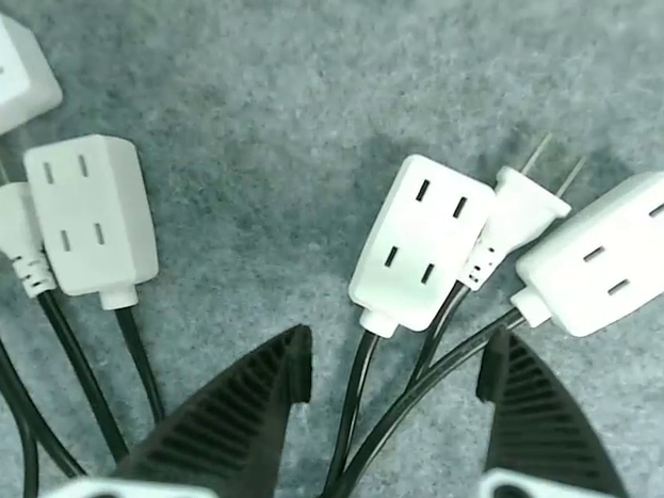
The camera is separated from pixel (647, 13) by 6 inches.
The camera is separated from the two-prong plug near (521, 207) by 6 inches.
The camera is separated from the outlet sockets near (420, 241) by 6 inches.
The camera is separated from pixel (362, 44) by 6 inches.
